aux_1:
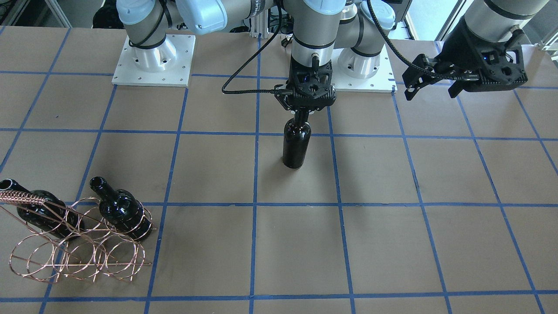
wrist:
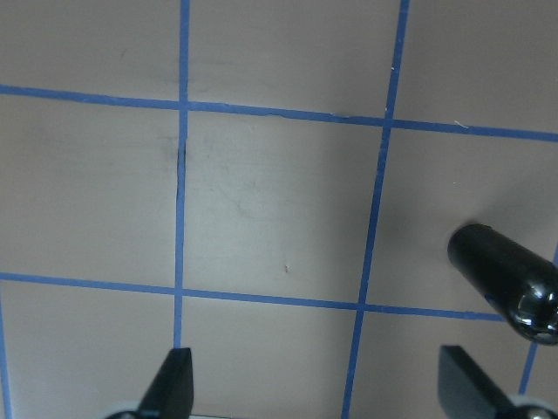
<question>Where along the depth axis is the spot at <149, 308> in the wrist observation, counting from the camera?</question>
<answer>~0.536 m</answer>
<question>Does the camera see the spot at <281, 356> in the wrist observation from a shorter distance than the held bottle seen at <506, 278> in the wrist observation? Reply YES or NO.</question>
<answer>NO</answer>
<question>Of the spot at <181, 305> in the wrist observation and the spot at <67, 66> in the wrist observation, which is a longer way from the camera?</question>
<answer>The spot at <181, 305> in the wrist observation</answer>
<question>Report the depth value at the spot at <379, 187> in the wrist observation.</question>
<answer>~0.495 m</answer>
